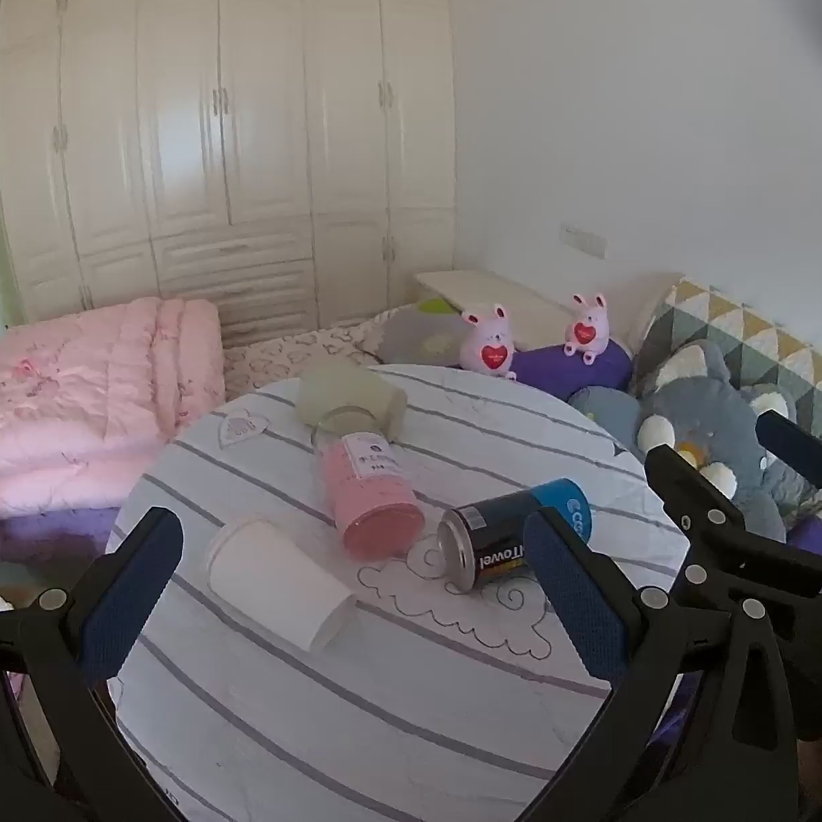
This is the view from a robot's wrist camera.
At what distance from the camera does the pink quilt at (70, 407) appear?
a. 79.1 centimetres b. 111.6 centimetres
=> a. 79.1 centimetres
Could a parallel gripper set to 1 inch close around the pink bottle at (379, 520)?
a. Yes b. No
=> b. No
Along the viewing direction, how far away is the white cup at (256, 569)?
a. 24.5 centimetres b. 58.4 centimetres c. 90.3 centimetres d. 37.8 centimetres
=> a. 24.5 centimetres
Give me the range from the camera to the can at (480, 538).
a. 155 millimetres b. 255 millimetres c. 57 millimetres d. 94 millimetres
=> b. 255 millimetres
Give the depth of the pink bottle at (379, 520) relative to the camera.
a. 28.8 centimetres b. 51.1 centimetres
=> a. 28.8 centimetres
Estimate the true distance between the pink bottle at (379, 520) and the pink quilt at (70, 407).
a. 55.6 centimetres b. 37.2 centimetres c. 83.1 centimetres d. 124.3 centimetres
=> c. 83.1 centimetres
